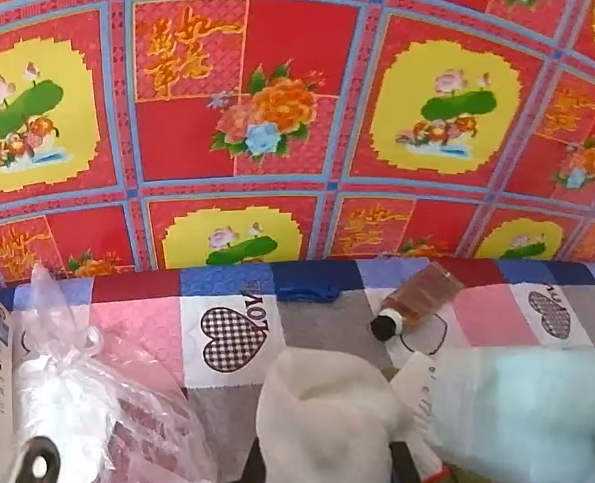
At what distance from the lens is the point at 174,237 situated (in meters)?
0.33

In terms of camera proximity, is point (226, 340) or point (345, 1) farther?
point (226, 340)

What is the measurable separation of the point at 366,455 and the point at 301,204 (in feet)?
0.82

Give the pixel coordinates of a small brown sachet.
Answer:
(421, 295)

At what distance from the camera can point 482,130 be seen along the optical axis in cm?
30.1

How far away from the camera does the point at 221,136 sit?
27.5 cm

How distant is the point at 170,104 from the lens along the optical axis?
0.822 ft

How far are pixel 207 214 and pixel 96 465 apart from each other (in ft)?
0.64

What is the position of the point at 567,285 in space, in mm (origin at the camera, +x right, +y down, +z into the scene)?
(289, 33, 383)

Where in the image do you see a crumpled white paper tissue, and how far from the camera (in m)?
[323,424], 0.093 m

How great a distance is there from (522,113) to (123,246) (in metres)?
0.33

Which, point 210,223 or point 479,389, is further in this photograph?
point 210,223

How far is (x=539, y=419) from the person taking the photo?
0.12 m

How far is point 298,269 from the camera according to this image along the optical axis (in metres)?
0.35

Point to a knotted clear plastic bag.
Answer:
(104, 404)

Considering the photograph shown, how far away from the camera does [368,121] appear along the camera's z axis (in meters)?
0.29

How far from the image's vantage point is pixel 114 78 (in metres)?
0.23

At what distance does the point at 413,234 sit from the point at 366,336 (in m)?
0.11

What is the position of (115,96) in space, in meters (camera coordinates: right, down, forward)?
(-0.112, -0.096, 0.236)

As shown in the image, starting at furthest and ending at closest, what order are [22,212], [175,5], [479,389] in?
[22,212] > [175,5] > [479,389]
